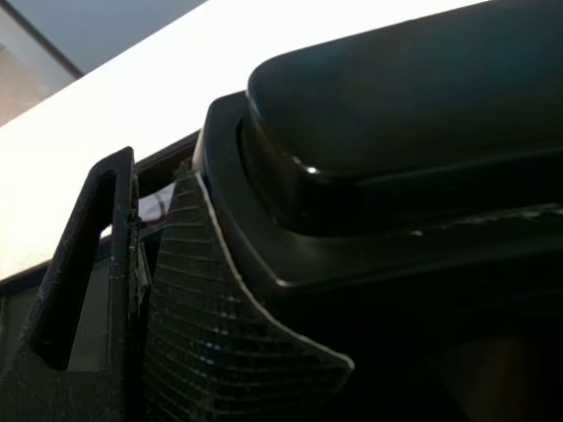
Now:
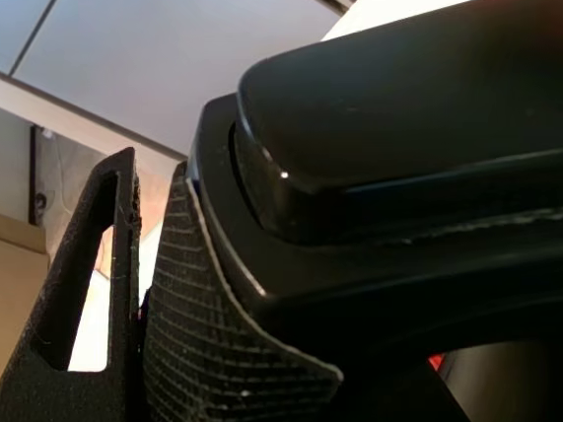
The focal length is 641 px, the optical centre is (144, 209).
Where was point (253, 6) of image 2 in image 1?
out of view
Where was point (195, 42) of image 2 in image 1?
out of view
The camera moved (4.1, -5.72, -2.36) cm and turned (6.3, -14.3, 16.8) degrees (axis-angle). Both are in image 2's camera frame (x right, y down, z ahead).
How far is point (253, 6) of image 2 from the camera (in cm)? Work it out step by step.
Match in image 1: out of view, so can't triangulate
Depth ≈ 174.8 cm
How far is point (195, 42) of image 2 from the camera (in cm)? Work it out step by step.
Match in image 1: out of view, so can't triangulate
Depth ≈ 179.3 cm
